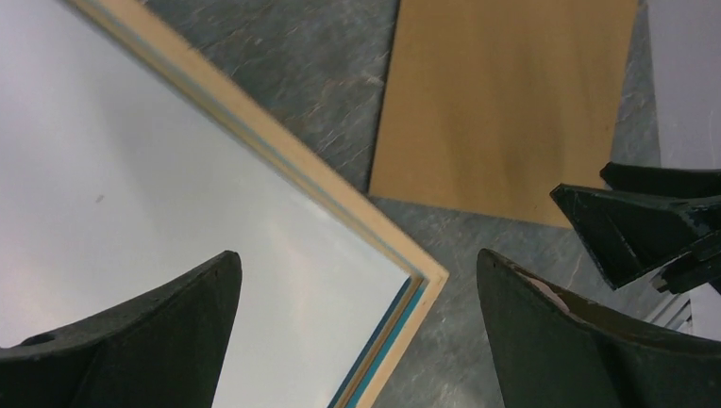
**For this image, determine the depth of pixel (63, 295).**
Pixel (63, 295) sits 21.2 centimetres from the camera.

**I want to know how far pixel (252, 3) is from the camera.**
Pixel (252, 3) lies at roughly 24.7 centimetres from the camera.

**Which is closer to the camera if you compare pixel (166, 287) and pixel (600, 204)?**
Between pixel (166, 287) and pixel (600, 204), the one that comes first in depth is pixel (166, 287).

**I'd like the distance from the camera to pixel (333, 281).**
The range from the camera to pixel (333, 281) is 29.4 centimetres.

